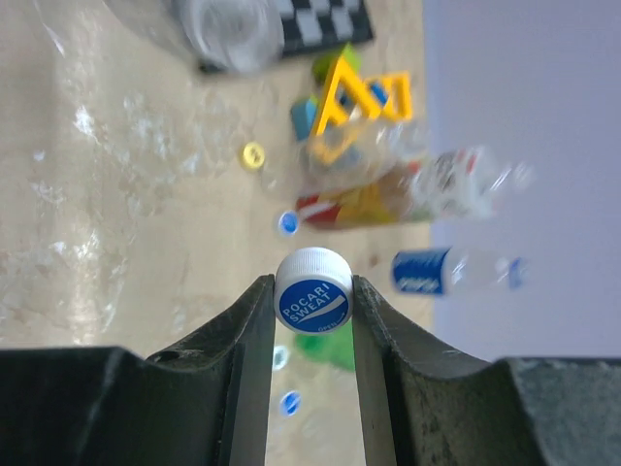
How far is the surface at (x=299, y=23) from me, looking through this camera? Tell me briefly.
Maybe 18.7 inches.
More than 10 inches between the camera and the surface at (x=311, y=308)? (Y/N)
N
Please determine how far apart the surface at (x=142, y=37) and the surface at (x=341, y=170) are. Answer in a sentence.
They're about 9.2 inches apart.
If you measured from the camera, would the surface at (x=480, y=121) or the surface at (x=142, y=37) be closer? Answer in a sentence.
It's the surface at (x=142, y=37).
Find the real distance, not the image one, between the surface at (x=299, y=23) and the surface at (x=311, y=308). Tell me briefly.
17.8 inches
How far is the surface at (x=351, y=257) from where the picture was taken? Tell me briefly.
21.9 inches, roughly.
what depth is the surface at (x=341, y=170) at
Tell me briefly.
Looks like 14.1 inches.
